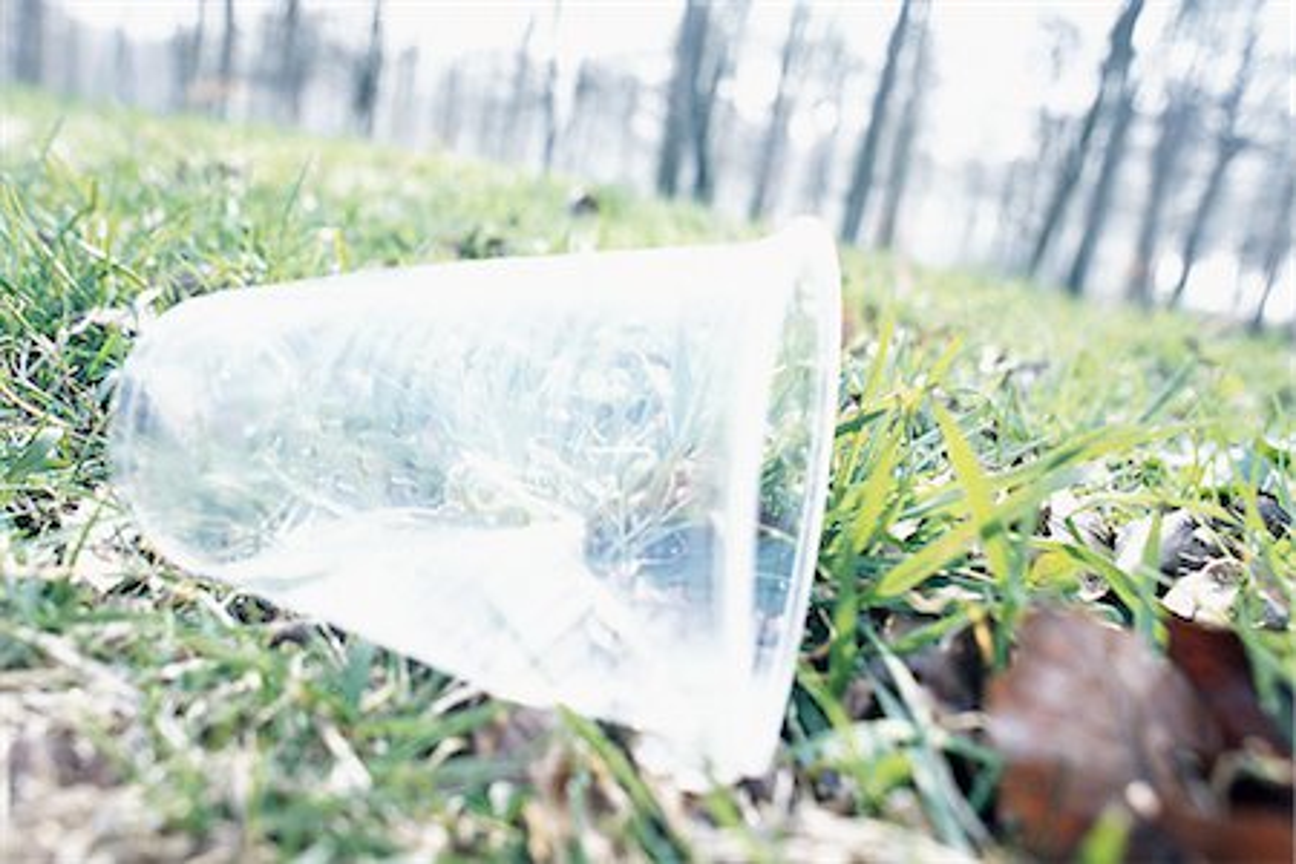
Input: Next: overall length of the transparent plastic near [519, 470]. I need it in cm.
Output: Roughly 11.5 cm at its longest.
